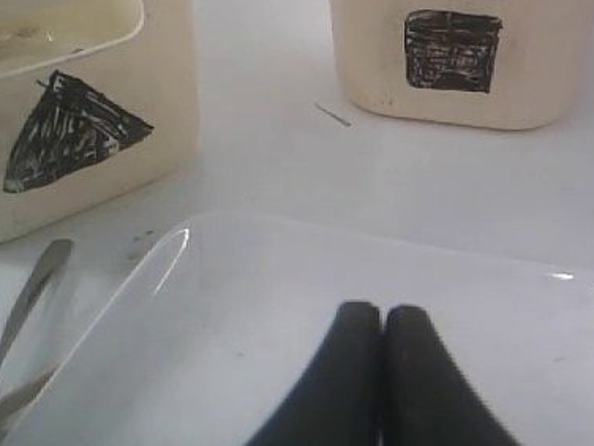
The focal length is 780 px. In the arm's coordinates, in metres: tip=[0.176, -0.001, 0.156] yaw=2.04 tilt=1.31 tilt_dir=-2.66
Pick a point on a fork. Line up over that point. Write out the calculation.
Fork: at (19, 309)
Where the gripper would land: below the image
Error right in the image ≈ -0.181 m
Error up in the image ≈ 0.190 m
Image right, in the arm's axes = (cos(yaw), sin(yaw)) = (cos(2.04), sin(2.04)) = (-0.452, 0.892)
Image up, in the arm's axes = (-sin(yaw), cos(yaw)) = (-0.892, -0.452)
Move = error right × image right + error up × image up = -0.181 × (-0.452, 0.892) + 0.190 × (-0.892, -0.452) = (-0.088, -0.247) m
New position = tip + move = (0.176, -0.001) + (-0.088, -0.247) = (0.088, -0.248) m
Length of the move = √((-0.088)² + (-0.247)²) = 0.262 m
Lined up already (within 0.02 m)? 0.262 ≥ 0.02, so no
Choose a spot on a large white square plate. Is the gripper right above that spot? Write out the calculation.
Large white square plate: at (542, 339)
Where the gripper would land: below the image
Error right in the image ≈ 0.073 m
Error up in the image ≈ 0.170 m
Image right, in the arm's axes = (cos(yaw), sin(yaw)) = (cos(2.04), sin(2.04)) = (-0.452, 0.892)
Image up, in the arm's axes = (-sin(yaw), cos(yaw)) = (-0.892, -0.452)
Move = error right × image right + error up × image up = 0.073 × (-0.452, 0.892) + 0.170 × (-0.892, -0.452) = (-0.185, -0.012) m
New position = tip + move = (0.176, -0.001) + (-0.185, -0.012) = (-0.009, -0.013) m
Length of the move = √((-0.185)² + (-0.012)²) = 0.185 m
Lined up (within 0.02 m)? 0.185 ≥ 0.02, so no
